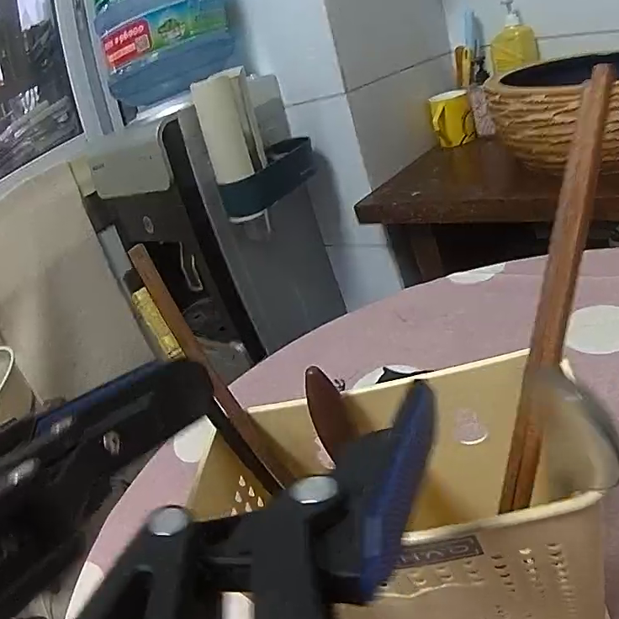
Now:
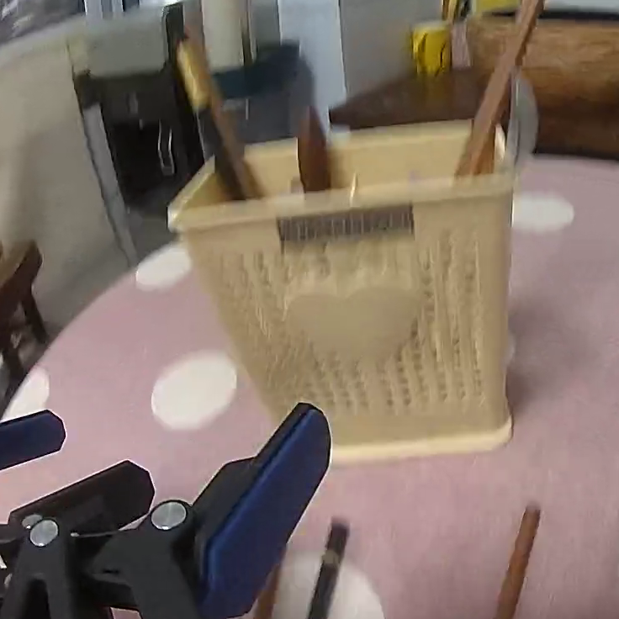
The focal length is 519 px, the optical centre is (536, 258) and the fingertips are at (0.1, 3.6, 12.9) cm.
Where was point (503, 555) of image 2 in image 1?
out of view
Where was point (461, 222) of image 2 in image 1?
[540, 533]
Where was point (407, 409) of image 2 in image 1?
out of view
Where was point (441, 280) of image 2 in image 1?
[521, 572]
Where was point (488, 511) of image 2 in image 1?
out of view
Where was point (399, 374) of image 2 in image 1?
out of view
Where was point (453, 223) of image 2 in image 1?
[531, 535]
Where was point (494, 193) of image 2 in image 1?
[576, 509]
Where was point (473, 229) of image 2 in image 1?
[554, 534]
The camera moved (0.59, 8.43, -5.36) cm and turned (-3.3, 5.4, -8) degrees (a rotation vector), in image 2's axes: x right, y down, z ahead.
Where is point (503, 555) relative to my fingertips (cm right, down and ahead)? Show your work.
Match in image 1: out of view, so can't triangulate
Depth ≈ 21.3 cm
Right of the camera ≈ -1.5 cm
Down from the camera ≈ 13.9 cm
Offset = (right, down, depth) − fingertips = (-1.5, 13.9, 21.3) − (0.1, 3.6, 12.9) = (-1.6, 10.3, 8.4) cm
Would the fingertips close on that exact spot? no
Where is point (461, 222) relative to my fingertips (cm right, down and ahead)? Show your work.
Match in image 1: (540, 533)
Lens distortion: too large to triangulate
Depth ≈ 19.1 cm
Right of the camera = (x − centre x) × depth ÷ focal length = (461 − 536) × 19.1 ÷ 519 = -2.8 cm
Down from the camera = (y − centre y) × depth ÷ focal length = (222 − 258) × 19.1 ÷ 519 = -1.3 cm
Offset = (right, down, depth) − fingertips = (-2.8, -1.3, 19.1) − (0.1, 3.6, 12.9) = (-2.9, -4.9, 6.2) cm
Would the fingertips close on that exact spot? no
